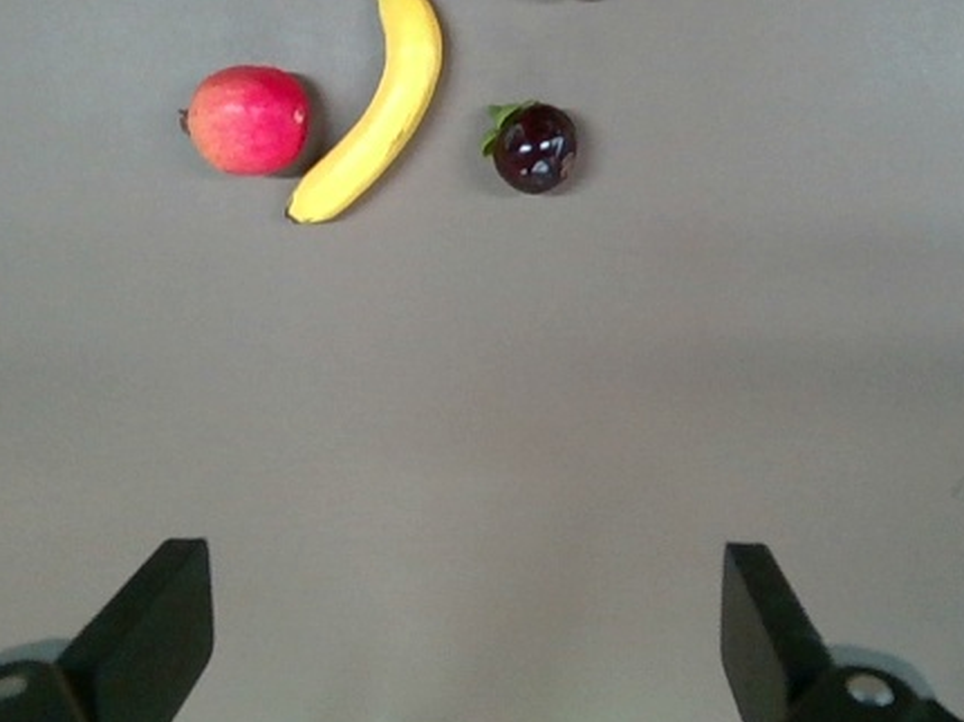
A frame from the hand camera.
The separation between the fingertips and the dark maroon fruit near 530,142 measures 0.435 m.
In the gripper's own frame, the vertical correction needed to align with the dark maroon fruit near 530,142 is 0.102 m up.
